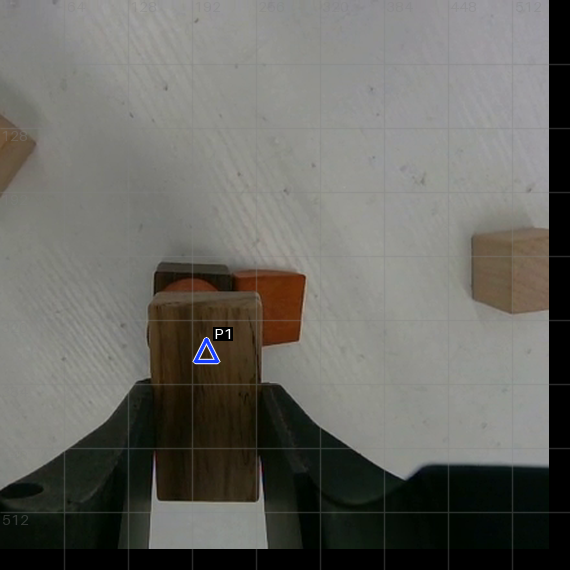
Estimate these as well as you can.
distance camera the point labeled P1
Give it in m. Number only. 0.133
